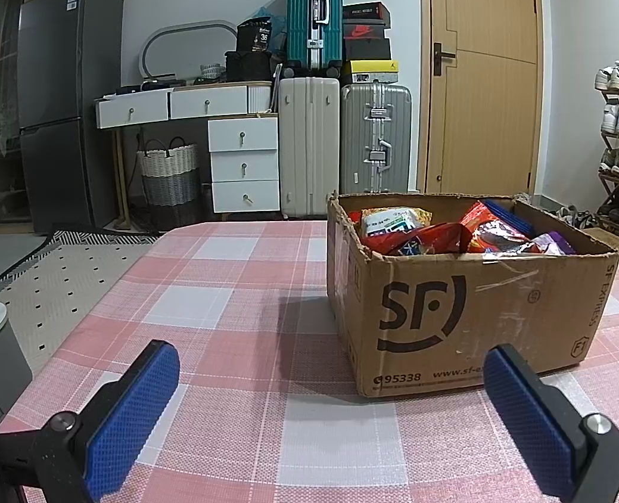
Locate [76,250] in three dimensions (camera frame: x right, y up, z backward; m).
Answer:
(-1.617, 0.002, -2.184)

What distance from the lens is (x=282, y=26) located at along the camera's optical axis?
2.195 metres

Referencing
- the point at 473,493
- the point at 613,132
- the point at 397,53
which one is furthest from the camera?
the point at 397,53

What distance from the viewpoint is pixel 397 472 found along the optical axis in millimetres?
212

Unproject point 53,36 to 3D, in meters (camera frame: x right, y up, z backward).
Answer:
(-1.789, 1.443, -1.739)

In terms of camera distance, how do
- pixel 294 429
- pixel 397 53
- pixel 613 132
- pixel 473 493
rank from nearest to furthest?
1. pixel 473 493
2. pixel 294 429
3. pixel 613 132
4. pixel 397 53

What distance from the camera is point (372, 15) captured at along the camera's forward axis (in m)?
2.006

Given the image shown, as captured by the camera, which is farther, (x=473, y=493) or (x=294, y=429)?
(x=294, y=429)

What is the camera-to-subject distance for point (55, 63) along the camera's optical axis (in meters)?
1.824

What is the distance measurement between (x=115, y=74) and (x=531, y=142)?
145.06 inches

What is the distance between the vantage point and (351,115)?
6.852ft

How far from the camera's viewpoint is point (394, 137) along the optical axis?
6.981 feet

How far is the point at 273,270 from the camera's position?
526 millimetres

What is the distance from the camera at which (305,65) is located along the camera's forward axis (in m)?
1.997

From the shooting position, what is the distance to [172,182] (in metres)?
2.278

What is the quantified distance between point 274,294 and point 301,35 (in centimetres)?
199.6

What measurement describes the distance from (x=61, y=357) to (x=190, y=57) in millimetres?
2638

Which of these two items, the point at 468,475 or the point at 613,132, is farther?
the point at 613,132

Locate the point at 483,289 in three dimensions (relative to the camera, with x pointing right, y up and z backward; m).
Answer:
(0.119, -0.026, -0.232)

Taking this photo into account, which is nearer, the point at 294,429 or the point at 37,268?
the point at 294,429

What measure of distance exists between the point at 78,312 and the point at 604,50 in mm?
3960

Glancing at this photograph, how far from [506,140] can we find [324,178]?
6.273 feet

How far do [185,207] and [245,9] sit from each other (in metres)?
1.556
